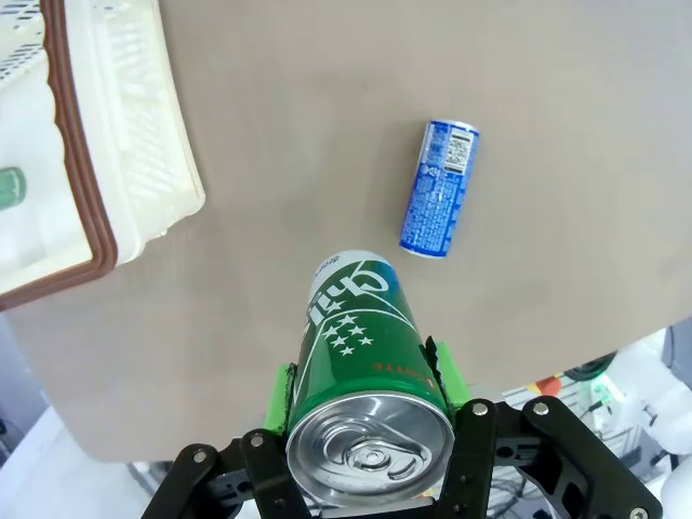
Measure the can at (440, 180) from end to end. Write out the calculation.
Physical span ≈ 13.2 cm
Edges: (421, 256), (456, 122)
Span in pixels = √((456 − 421)² + (256 − 122)²) = 138 px
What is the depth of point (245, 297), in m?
0.43
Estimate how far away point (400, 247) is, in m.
0.39
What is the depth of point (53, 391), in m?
0.47
